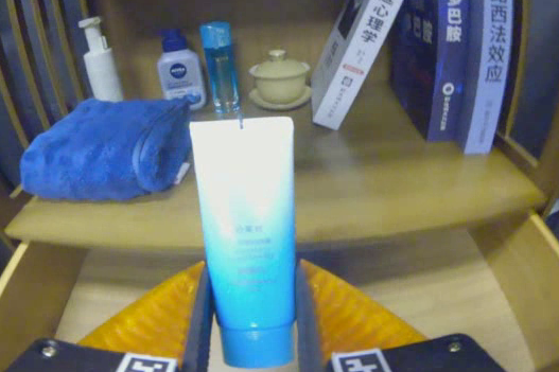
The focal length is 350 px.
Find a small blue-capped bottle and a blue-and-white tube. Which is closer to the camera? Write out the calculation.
Small blue-capped bottle: at (180, 71), depth ≈ 47.7 cm
Blue-and-white tube: at (246, 237), depth ≈ 12.2 cm
Comparison: 12.2 < 47.7
Answer: blue-and-white tube
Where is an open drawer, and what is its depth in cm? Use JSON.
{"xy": [24, 297], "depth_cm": 25.5}
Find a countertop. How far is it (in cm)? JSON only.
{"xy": [374, 186], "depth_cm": 30.4}
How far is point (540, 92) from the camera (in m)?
0.62
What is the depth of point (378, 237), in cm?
25.0
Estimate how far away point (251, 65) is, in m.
0.53
